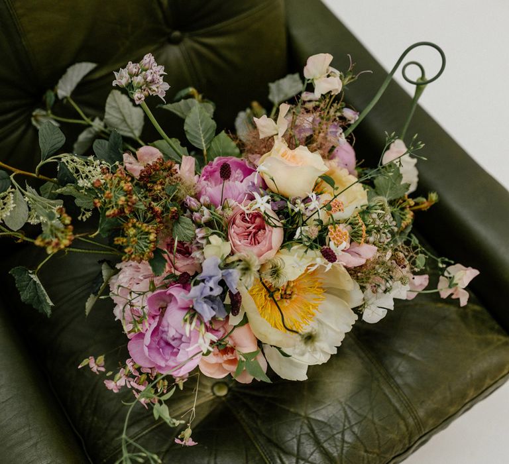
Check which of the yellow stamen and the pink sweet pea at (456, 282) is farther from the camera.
The pink sweet pea.
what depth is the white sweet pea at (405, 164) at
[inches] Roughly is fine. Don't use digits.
Twenty-eight inches.
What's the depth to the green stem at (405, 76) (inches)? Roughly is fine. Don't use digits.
Twenty-five inches.
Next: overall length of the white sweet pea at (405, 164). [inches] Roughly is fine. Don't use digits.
Two inches.
